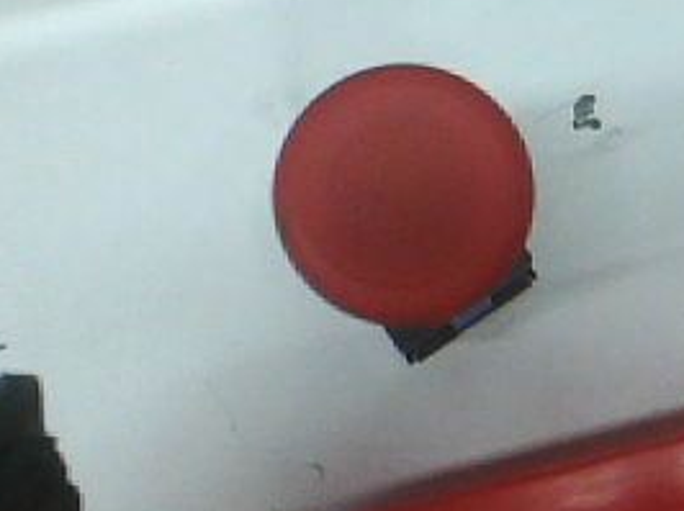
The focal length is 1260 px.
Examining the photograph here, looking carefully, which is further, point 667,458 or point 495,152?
point 667,458

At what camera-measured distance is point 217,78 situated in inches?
10.40

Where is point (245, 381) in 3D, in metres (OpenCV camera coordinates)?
(-0.018, 0.024, 0.250)

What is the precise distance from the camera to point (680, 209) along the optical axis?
24.6cm

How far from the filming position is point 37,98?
268mm

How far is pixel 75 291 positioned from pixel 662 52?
128 mm

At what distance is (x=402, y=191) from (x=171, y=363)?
3.48 inches

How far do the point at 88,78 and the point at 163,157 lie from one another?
2.4 centimetres

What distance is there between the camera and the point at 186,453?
0.25 meters

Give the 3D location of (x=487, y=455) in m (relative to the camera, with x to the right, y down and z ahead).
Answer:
(0.028, 0.038, 0.242)

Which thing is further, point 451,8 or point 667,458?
point 451,8

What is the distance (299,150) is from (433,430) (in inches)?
3.16

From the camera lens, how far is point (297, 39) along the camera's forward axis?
0.26m

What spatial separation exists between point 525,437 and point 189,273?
7.4 cm

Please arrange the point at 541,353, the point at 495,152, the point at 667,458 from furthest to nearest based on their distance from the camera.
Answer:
the point at 541,353 > the point at 667,458 > the point at 495,152

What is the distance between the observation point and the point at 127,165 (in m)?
0.26

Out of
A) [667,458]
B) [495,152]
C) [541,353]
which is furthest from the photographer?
[541,353]

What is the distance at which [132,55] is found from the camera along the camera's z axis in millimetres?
267

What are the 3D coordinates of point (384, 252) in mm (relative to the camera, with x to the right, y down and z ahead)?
(6, 0, 180)

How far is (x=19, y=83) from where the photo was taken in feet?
0.88

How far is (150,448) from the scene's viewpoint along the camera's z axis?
9.88 inches

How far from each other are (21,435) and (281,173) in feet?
0.30
